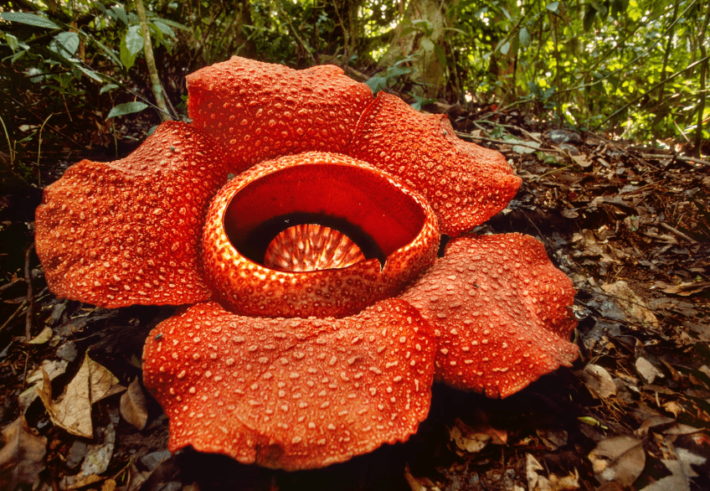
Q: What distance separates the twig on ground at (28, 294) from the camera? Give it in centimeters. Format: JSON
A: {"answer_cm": 58.2}
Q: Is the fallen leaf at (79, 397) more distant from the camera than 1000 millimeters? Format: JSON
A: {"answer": false}
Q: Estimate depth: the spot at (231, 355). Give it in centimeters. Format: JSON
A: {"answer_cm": 43.4}
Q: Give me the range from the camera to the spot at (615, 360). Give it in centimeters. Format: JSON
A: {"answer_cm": 58.8}
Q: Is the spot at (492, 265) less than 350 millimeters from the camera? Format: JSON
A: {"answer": false}
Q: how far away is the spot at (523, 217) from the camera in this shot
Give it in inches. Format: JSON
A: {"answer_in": 32.4}
